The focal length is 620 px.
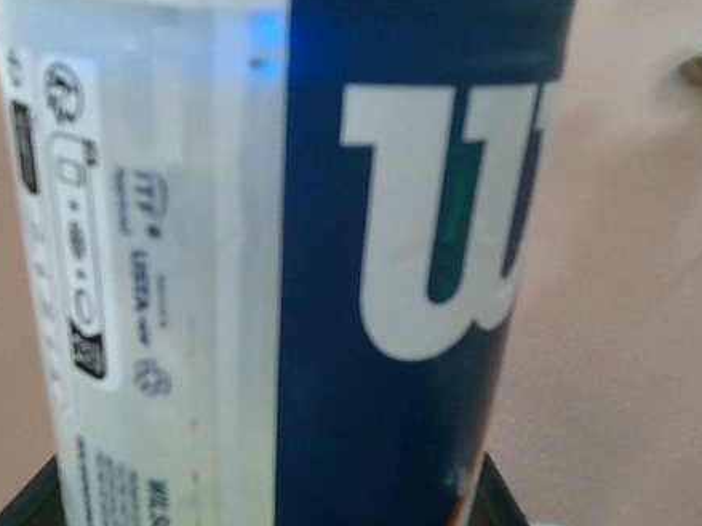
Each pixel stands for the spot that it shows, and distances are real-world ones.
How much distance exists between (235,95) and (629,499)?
0.813 ft

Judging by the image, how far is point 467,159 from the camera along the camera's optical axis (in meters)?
0.09

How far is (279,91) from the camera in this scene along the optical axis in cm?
7.6

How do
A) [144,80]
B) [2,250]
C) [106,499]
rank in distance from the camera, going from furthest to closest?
[2,250] → [106,499] → [144,80]

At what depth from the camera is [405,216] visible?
0.279ft

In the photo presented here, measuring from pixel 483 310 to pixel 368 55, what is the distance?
0.04 meters

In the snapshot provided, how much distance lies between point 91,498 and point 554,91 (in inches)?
3.63

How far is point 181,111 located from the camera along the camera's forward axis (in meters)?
0.07

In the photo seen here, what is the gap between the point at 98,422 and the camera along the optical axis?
86 mm

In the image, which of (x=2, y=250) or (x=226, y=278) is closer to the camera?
(x=226, y=278)

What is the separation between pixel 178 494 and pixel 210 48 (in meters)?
0.06

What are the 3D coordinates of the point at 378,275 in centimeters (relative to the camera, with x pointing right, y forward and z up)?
(0.3, 7.7, -0.2)

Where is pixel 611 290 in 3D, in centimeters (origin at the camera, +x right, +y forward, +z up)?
(14.2, 34.8, -1.5)

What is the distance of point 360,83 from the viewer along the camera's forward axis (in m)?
0.08

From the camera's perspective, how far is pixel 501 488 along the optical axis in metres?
0.13

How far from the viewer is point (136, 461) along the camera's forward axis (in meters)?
0.09

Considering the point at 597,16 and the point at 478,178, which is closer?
the point at 478,178

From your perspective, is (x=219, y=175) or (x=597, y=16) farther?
(x=597, y=16)

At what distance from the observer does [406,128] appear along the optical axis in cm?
8.1

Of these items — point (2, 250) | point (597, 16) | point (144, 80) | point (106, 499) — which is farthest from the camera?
point (597, 16)

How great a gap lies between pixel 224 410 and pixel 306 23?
0.05m

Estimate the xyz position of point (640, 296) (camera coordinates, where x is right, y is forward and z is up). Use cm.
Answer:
(15.8, 34.7, -1.8)

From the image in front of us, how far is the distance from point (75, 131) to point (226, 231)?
0.02 m
